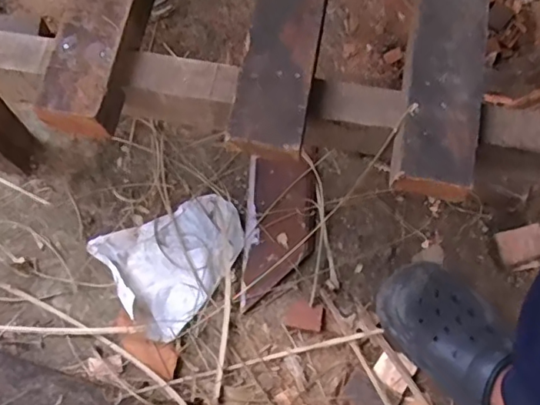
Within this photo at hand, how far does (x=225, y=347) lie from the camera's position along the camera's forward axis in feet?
2.219

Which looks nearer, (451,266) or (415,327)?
(415,327)

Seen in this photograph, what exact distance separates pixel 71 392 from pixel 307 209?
1.171 ft

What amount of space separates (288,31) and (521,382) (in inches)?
15.28

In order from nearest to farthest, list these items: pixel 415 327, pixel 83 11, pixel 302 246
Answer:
1. pixel 83 11
2. pixel 415 327
3. pixel 302 246

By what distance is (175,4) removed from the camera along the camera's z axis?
81.5 cm

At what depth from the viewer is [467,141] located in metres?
0.424

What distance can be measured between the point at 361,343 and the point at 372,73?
0.378m

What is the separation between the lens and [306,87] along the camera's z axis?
436 mm

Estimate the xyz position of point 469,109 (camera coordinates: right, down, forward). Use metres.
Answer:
(0.158, -0.073, 0.433)

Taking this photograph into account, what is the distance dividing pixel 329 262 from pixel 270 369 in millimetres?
155

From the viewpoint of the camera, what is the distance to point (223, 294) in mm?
690

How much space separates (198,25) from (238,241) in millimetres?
334

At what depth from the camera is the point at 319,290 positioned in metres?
0.687

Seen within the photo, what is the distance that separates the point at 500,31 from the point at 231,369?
617 mm

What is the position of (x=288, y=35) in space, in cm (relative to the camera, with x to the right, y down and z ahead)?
(1.5, -13.8, 45.5)

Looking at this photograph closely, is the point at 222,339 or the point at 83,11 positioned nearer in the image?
the point at 83,11

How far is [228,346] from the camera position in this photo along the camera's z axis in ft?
2.231

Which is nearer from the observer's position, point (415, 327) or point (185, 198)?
point (415, 327)

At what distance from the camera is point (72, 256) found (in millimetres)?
714

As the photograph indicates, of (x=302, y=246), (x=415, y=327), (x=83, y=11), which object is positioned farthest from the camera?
(x=302, y=246)

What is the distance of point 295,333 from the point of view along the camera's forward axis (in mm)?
684

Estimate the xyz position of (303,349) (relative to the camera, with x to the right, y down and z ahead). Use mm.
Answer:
(41, 182, 679)
